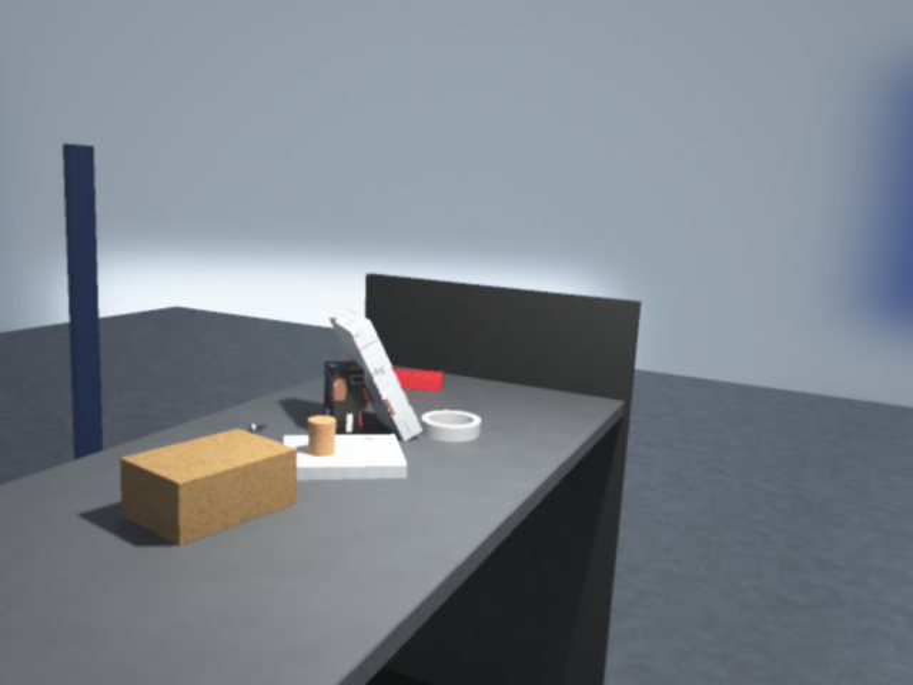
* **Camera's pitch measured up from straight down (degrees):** 79
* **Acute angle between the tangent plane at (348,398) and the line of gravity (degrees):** 0
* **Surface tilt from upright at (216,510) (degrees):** 0
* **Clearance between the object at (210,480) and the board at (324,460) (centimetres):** 4
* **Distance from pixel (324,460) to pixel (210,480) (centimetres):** 24
